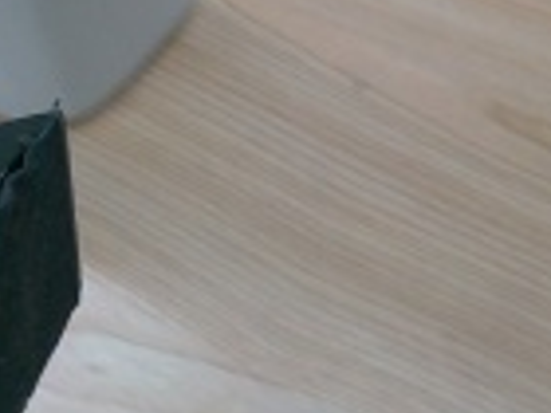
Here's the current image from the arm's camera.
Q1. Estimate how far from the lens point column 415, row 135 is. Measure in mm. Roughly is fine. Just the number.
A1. 222

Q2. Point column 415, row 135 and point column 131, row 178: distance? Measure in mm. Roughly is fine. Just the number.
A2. 73

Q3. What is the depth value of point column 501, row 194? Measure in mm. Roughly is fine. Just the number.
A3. 213

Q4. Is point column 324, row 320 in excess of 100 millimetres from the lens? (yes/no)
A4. yes

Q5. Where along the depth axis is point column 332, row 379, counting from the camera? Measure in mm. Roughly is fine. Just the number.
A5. 190

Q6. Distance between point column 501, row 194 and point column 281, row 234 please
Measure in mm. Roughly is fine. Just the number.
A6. 56

